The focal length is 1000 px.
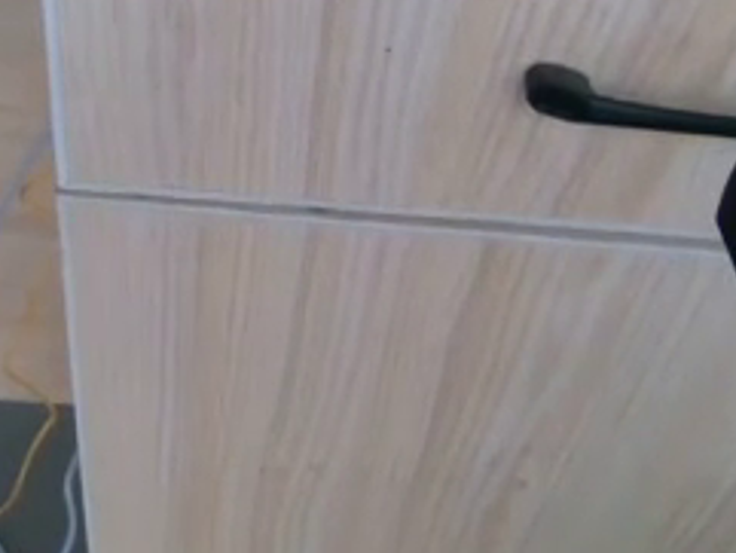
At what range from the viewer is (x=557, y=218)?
370 mm

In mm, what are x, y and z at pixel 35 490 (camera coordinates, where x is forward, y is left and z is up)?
(1149, 379, -244)

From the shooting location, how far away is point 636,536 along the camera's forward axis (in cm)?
53.5

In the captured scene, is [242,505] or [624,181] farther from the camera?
[242,505]

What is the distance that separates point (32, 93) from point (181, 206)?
61.6 centimetres

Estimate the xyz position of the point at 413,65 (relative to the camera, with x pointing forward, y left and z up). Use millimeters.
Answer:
(321, -14, 65)

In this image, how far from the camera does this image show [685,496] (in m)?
0.508

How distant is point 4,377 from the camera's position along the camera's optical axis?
1202 millimetres

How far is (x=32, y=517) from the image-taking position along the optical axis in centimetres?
112.9

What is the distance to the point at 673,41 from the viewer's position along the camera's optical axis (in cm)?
31.9

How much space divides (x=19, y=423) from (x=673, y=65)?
1033 mm

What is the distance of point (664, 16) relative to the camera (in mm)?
313

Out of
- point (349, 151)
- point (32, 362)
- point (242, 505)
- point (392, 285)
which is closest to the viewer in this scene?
point (349, 151)

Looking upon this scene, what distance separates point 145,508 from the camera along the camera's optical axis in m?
0.508

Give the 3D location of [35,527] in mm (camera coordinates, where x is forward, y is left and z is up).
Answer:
(1125, 371, -279)

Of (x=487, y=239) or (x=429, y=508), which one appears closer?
(x=487, y=239)

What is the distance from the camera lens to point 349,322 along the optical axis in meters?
0.408

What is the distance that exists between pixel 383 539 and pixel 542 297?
0.190 metres

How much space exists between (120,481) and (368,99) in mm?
253

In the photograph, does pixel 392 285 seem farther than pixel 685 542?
No

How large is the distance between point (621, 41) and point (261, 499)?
28.9cm

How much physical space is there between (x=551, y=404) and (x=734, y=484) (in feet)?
0.362

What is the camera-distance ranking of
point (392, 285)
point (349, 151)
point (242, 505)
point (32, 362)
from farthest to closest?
point (32, 362) → point (242, 505) → point (392, 285) → point (349, 151)
